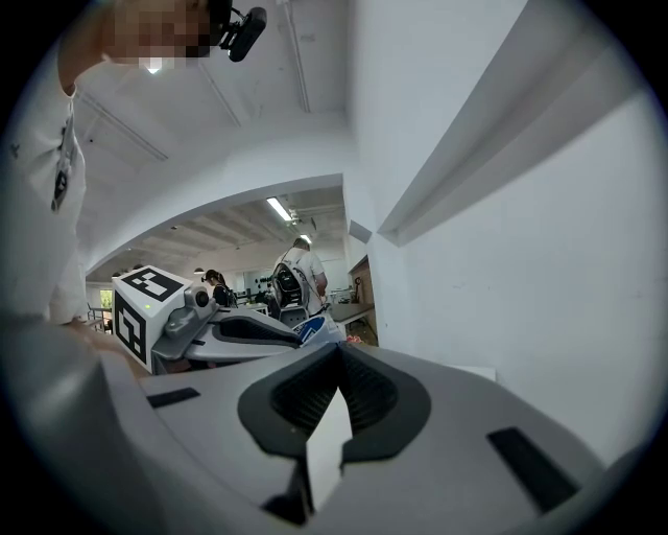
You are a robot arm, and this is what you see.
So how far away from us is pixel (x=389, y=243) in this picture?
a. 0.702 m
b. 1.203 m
b
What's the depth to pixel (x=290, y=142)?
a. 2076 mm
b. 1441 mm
b
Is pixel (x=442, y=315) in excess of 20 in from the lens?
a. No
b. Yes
b
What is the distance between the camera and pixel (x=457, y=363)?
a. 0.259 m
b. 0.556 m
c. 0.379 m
b
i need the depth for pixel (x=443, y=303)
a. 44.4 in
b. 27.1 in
b
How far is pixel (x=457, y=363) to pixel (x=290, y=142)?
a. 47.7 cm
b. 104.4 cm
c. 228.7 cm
c
